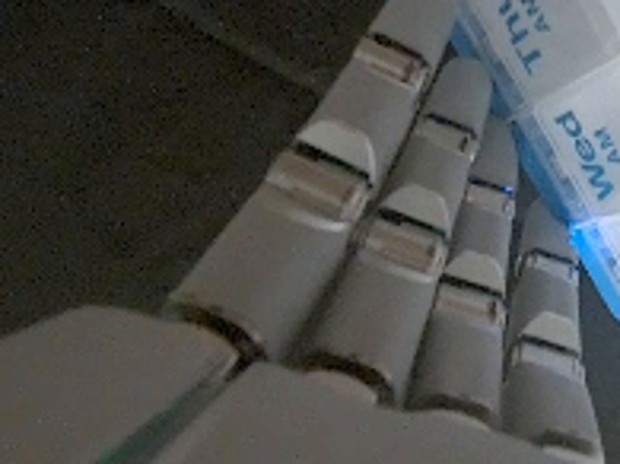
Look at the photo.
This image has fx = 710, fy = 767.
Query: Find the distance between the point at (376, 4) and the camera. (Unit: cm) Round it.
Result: That's 54 cm.
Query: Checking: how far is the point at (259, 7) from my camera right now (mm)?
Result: 545 mm.
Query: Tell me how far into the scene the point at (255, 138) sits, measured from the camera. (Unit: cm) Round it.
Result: The camera is 53 cm from the point at (255, 138).
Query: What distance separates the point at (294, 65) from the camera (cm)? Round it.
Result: Looks like 54 cm.
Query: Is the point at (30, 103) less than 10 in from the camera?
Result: Nope.
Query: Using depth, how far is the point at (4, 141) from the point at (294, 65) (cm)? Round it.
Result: Approximately 19 cm.
